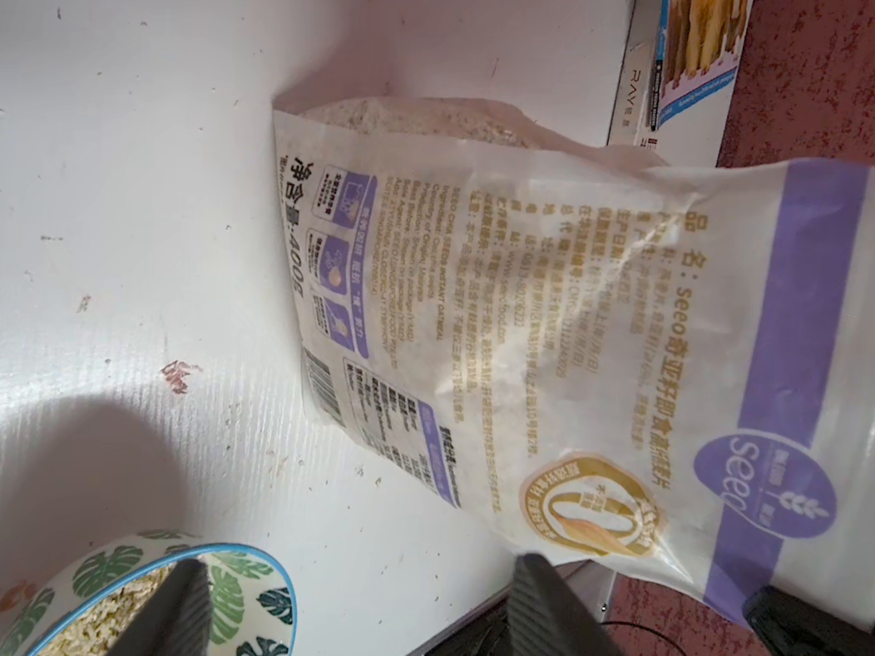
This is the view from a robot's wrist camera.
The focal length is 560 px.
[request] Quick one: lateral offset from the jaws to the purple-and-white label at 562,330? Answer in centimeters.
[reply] For the purple-and-white label at 562,330: 5.8 centimetres to the right.
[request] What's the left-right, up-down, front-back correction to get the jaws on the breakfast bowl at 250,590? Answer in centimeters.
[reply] It's 4.5 centimetres to the left, 13.0 centimetres down and 8.8 centimetres forward.
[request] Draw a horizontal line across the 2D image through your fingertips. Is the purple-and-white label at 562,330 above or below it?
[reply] The purple-and-white label at 562,330 appears above the fingertips in the 2D image.
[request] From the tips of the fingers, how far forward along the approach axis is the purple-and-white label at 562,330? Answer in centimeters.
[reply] Close to 7.3 centimetres.
